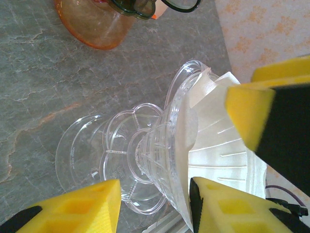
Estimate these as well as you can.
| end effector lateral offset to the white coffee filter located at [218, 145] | 5 centimetres to the right |
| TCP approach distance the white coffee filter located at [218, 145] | 7 centimetres |
